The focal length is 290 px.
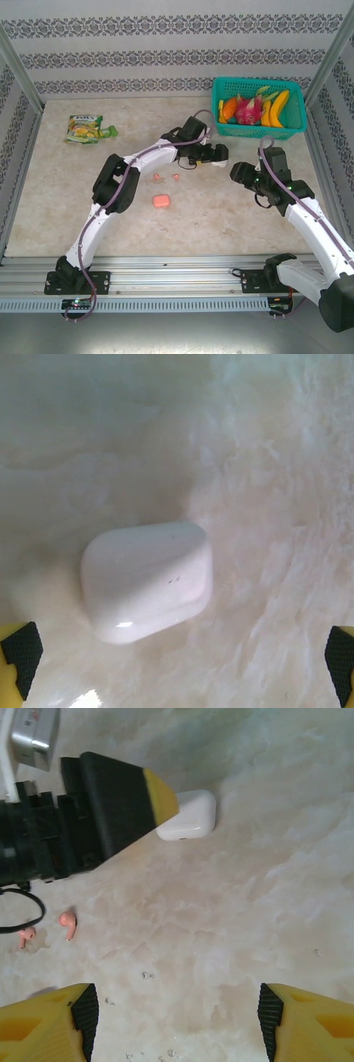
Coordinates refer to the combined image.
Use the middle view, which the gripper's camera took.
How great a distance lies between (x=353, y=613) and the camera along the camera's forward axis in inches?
11.34

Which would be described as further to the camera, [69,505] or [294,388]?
[294,388]

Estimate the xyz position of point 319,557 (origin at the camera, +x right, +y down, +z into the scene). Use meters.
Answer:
(0.120, 0.023, 0.240)

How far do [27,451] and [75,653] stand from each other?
78 mm

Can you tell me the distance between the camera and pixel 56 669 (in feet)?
0.36

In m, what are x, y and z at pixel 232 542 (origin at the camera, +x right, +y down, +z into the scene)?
(0.032, 0.007, 0.170)

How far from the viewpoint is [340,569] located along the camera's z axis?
26.6cm

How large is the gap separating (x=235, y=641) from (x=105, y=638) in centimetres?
9.3

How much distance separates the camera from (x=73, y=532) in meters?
0.11

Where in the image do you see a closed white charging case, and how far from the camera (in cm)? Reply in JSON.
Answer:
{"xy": [146, 579], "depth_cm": 10.9}

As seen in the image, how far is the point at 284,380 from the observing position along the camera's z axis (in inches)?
7.99

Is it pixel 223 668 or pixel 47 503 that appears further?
pixel 223 668

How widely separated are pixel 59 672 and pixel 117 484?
0.08 m

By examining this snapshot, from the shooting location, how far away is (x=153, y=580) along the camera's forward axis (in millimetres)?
111

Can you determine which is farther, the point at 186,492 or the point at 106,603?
the point at 186,492

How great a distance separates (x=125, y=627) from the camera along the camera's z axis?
0.352 feet

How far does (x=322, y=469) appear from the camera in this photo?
241mm

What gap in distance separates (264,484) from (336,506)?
0.11m
